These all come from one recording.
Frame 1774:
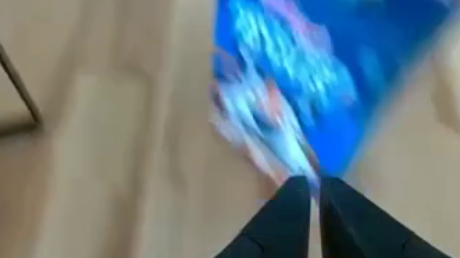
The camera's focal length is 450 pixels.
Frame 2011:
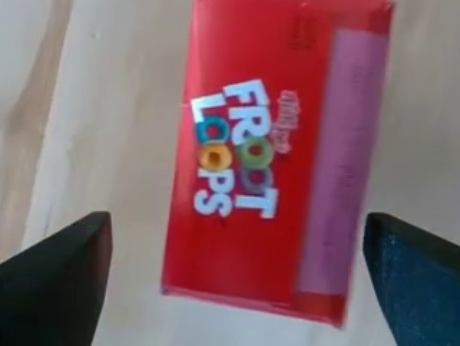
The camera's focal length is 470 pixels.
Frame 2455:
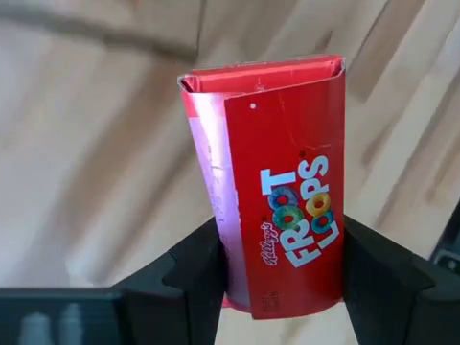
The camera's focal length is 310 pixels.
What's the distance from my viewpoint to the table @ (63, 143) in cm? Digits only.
31
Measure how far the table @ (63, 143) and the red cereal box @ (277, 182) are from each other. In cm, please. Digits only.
29
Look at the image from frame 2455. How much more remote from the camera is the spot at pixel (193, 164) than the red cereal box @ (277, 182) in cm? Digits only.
25
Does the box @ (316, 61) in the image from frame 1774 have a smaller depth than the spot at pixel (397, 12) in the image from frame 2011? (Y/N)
Y.
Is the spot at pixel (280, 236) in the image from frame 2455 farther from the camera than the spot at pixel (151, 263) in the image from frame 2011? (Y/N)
N.
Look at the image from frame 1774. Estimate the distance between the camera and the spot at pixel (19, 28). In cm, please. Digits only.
27
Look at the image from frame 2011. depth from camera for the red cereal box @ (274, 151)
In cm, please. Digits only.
10
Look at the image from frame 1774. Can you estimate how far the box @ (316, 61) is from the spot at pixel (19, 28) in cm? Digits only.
20
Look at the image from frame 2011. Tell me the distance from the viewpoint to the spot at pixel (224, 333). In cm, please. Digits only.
23
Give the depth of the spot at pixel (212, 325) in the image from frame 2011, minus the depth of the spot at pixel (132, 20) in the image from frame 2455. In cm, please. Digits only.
-9
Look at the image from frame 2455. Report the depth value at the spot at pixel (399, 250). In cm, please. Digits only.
7
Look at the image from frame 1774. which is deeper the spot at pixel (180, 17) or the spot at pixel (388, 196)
spot at pixel (180, 17)
